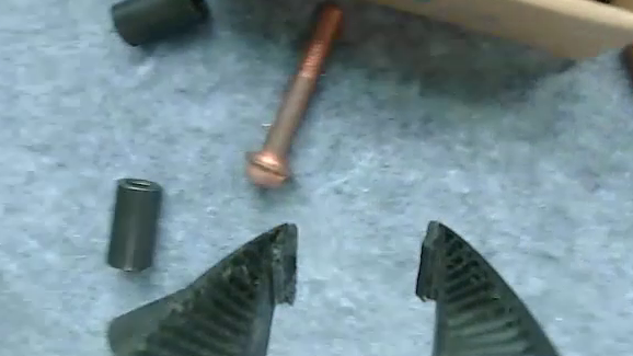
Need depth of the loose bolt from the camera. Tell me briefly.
Around 188 mm.
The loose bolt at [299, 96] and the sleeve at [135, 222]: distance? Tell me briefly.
About 82 mm, straight-line.
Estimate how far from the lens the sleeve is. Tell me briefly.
About 195 mm.
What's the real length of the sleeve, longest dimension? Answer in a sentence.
It comes to about 36 mm.
